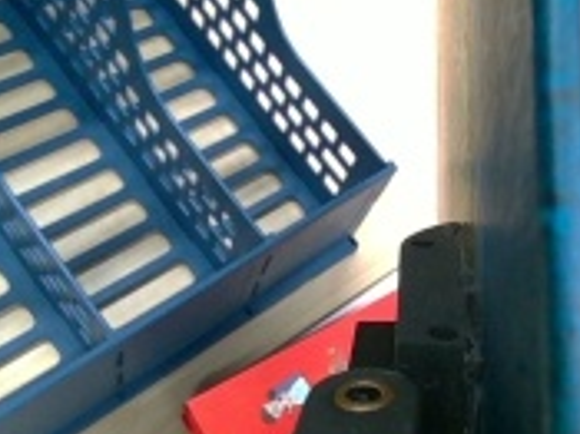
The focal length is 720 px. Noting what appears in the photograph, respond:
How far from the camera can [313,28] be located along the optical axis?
0.539 metres

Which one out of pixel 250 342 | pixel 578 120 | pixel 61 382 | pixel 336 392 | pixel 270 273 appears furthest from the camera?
pixel 250 342

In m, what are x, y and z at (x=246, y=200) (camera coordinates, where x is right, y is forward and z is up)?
(-0.024, 0.463, 0.010)

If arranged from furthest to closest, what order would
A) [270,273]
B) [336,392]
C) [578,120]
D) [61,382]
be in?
[270,273]
[61,382]
[336,392]
[578,120]

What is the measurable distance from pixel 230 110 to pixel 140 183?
0.078m

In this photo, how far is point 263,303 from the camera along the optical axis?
0.429 meters

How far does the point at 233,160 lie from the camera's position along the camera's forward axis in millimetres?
474

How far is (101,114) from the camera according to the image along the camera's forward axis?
45.9 cm

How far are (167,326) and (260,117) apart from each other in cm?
17.9

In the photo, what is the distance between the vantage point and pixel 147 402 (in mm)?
400

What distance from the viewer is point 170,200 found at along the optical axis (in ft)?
1.426

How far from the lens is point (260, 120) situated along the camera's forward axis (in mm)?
481

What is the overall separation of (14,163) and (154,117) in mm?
100

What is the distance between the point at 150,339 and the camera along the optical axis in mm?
345

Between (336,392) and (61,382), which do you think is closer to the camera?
(336,392)

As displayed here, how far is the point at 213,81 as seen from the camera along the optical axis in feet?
1.621

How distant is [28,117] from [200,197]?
5.08 inches

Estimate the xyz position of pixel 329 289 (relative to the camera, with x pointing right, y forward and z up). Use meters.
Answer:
(0.026, 0.449, -0.046)

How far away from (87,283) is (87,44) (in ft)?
0.425

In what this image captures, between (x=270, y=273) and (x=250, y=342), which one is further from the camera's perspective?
(x=250, y=342)

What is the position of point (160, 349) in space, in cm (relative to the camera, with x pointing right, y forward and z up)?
(-6.2, 37.4, -6.7)

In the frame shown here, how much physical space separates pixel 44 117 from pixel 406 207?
0.228m

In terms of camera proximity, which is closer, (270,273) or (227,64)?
(270,273)
